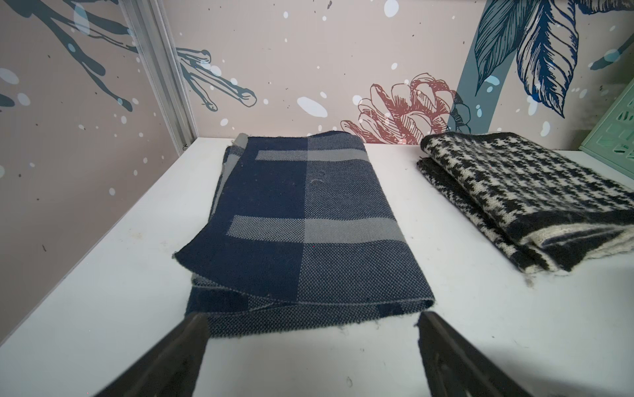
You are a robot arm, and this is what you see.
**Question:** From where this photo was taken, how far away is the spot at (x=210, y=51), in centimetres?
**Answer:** 40.1

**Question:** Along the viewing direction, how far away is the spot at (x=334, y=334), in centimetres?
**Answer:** 18.2

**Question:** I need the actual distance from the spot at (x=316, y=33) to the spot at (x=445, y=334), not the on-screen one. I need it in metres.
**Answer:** 0.435

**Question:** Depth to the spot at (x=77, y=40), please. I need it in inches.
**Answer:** 10.9

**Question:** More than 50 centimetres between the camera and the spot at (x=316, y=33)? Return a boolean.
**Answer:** False

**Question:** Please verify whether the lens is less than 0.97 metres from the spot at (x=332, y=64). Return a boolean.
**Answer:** True

